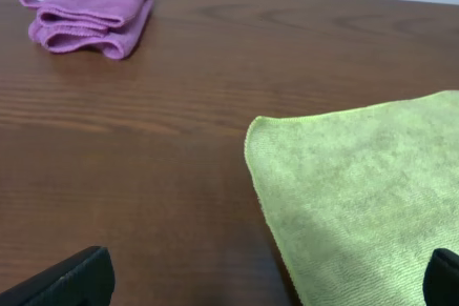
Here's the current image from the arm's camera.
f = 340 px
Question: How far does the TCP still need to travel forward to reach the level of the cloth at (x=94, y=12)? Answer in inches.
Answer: 12.6

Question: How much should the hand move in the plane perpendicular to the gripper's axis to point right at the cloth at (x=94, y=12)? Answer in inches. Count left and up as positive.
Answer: +7.3, +1.6

